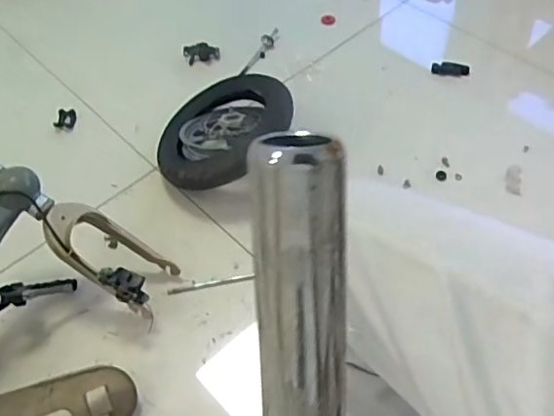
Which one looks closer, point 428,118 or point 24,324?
point 24,324

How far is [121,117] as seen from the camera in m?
1.268

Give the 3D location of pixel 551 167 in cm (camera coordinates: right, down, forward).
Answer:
(53.2, -7.9, 110.4)

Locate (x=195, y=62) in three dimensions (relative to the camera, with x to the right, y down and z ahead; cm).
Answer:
(-19.7, -35.2, 137.3)

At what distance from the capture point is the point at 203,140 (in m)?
1.097

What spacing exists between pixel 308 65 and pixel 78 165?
56.3 cm

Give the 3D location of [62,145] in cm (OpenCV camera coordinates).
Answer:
(-46.4, -13.6, 123.3)

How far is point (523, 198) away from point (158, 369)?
0.729 m

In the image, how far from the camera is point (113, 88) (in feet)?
4.369

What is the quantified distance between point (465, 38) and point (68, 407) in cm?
110.8

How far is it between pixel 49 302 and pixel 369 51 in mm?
877

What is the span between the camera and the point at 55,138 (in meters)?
1.244

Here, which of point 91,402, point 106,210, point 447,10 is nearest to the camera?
point 91,402

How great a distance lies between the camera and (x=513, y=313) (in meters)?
0.370

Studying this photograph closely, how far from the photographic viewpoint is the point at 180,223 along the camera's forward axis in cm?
108.2

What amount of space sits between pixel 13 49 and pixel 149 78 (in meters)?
0.369

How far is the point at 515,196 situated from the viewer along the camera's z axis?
1074 mm

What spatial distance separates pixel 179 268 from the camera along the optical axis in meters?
1.020

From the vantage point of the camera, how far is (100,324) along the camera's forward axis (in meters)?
0.977

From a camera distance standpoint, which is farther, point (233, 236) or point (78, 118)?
point (78, 118)

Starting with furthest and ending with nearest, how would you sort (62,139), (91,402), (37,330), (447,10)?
(447,10)
(62,139)
(37,330)
(91,402)

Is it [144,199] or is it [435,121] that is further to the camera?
[435,121]

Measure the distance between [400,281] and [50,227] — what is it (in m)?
0.646
